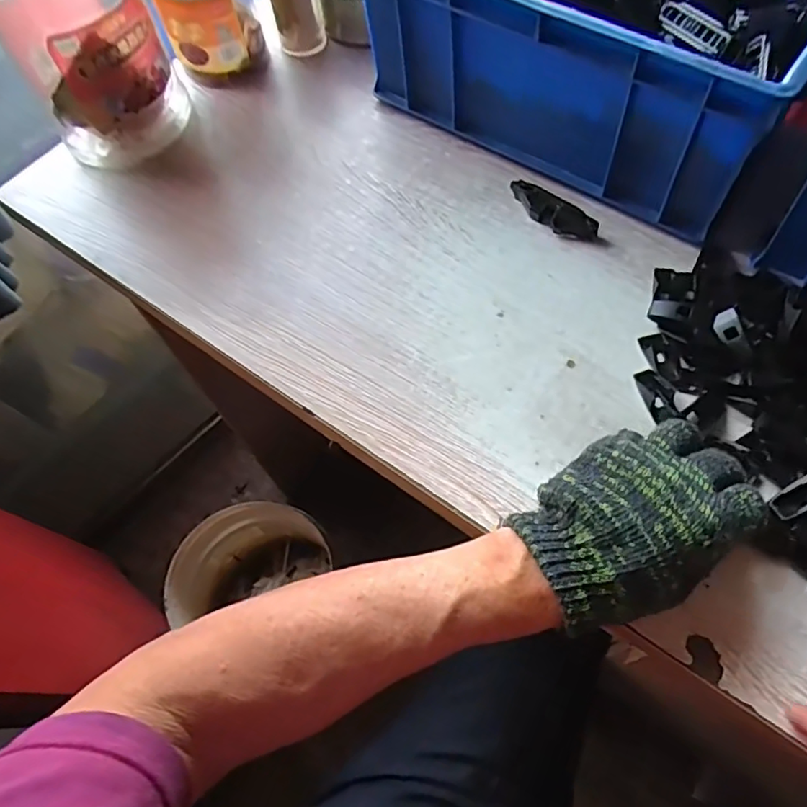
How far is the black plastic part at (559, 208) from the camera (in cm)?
45.6
